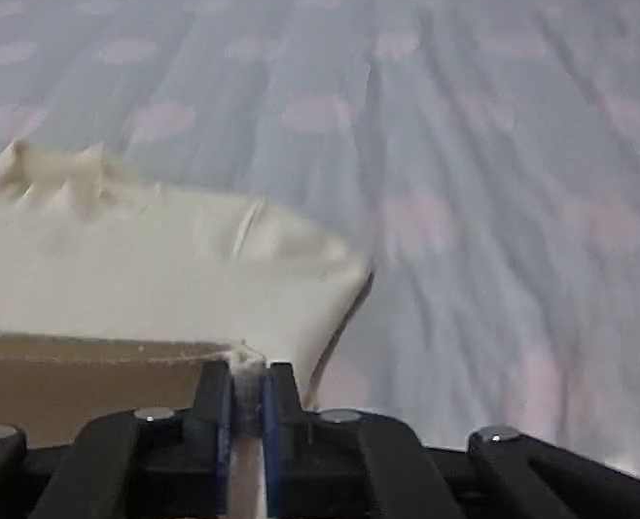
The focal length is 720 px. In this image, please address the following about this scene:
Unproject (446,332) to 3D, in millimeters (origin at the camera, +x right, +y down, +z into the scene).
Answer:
(78, 45, 438)

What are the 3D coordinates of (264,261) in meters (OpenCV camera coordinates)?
(-0.037, 0.002, 0.487)

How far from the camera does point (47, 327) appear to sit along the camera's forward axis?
43.1 centimetres

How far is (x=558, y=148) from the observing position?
60.7 cm

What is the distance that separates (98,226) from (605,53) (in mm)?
604

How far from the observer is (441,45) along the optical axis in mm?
790

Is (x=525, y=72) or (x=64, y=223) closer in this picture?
(x=64, y=223)

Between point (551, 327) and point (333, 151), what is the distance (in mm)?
250

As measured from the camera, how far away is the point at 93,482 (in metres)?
0.077

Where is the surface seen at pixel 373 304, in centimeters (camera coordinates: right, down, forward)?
(3.4, 2.9, 45.9)

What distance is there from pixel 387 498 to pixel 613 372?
0.374 meters

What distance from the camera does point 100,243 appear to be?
1.648 ft

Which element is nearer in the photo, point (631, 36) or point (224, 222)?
point (224, 222)

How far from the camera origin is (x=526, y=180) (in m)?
0.568

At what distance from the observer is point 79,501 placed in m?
0.073

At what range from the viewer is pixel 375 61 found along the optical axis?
2.454 feet

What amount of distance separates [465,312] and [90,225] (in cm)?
27.4

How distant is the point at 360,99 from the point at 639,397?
396mm

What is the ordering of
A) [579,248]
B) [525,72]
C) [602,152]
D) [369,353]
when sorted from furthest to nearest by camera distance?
1. [525,72]
2. [602,152]
3. [579,248]
4. [369,353]

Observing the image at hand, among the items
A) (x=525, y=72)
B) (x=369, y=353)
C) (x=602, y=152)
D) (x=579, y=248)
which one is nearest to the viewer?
(x=369, y=353)

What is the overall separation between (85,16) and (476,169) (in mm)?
580

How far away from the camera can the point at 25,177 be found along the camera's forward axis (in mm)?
544

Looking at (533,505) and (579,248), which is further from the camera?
(579,248)
